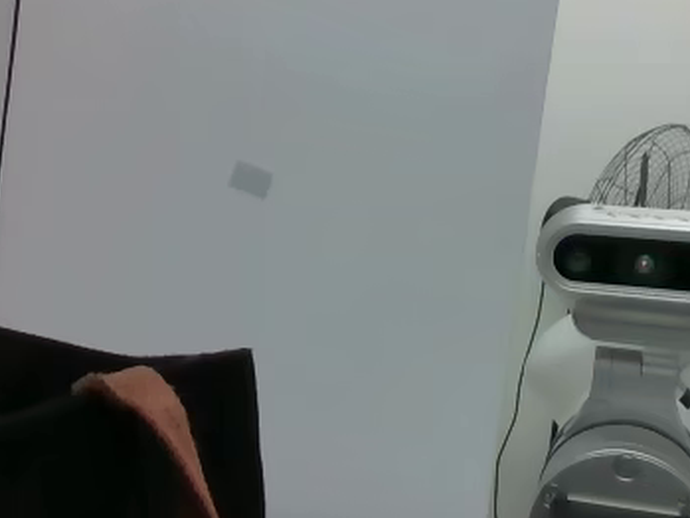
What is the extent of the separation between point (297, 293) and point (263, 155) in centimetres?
10.1

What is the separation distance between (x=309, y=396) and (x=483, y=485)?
13.5 cm

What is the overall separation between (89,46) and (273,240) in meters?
0.193

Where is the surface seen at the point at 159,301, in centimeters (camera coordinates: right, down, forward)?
(-13.5, 3.1, 86.7)

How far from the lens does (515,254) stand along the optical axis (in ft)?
2.701

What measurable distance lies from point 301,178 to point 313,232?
3.8 centimetres

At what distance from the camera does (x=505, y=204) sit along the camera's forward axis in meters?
0.824

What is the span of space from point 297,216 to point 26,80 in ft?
0.729

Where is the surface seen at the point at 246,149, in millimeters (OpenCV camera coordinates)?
(-70, -78, 850)

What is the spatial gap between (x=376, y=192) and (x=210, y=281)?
136 millimetres

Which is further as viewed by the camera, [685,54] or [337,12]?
[685,54]

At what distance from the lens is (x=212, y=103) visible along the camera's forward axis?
33.54 inches

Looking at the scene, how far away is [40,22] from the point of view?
2.841 ft

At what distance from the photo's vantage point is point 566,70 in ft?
7.051

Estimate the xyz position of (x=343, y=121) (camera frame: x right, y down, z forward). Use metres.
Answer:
(-0.001, -0.096, 0.838)

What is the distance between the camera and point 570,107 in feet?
7.078

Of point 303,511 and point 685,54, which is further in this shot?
point 685,54

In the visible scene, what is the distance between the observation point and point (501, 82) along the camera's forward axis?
2.689ft

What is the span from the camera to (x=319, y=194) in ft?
2.767

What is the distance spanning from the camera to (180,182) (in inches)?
33.84

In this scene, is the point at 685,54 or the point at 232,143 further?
the point at 685,54
